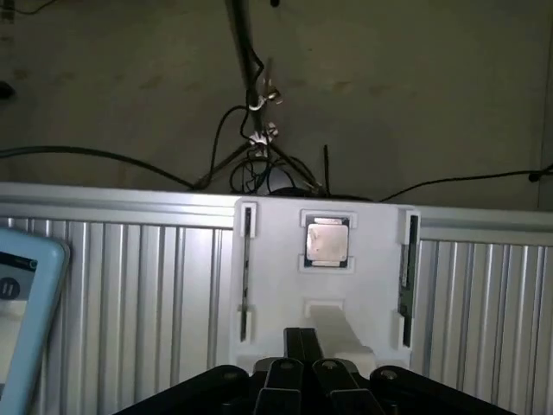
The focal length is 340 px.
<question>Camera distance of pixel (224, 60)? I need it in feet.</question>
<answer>It's about 4.0 feet away.</answer>
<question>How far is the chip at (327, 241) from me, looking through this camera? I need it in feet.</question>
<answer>The camera is 1.2 feet from the chip at (327, 241).</answer>
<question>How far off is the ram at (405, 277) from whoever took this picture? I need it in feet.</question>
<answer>Around 1.2 feet.</answer>
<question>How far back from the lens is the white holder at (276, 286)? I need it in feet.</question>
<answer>I'd say 1.2 feet.</answer>
